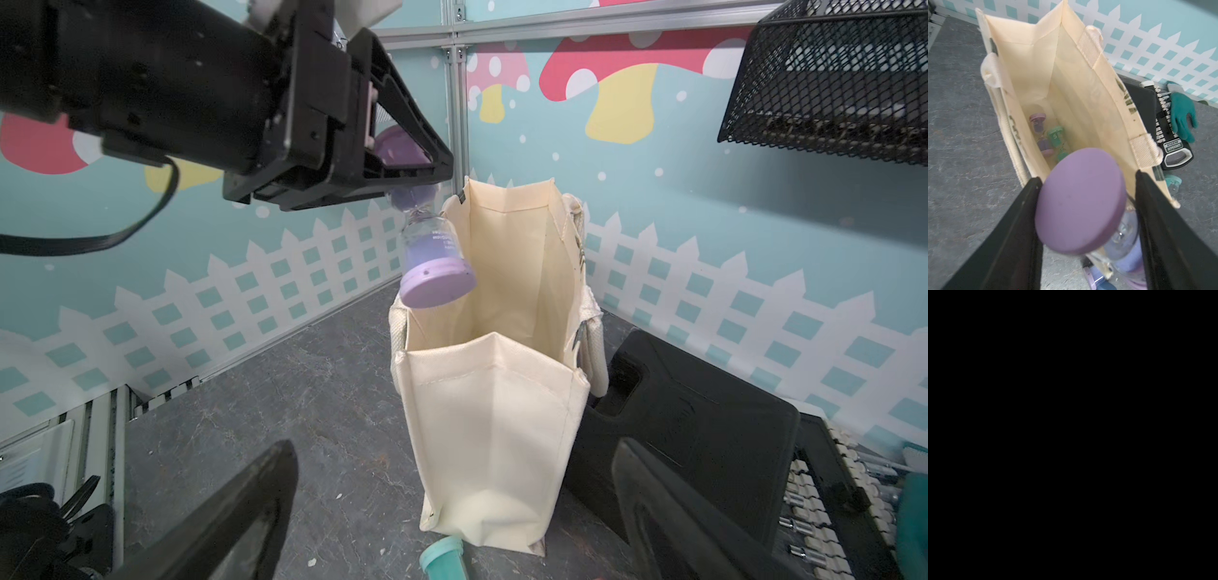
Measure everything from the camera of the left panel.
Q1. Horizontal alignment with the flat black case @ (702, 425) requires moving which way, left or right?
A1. right

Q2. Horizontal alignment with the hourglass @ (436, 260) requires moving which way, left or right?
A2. left

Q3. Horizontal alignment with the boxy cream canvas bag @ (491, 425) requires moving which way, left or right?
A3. right

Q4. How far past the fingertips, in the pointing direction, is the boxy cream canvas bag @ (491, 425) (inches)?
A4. 4.8 in

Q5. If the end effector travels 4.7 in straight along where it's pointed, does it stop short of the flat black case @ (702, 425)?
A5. yes

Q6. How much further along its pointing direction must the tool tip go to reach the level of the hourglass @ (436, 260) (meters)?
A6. 0.107 m

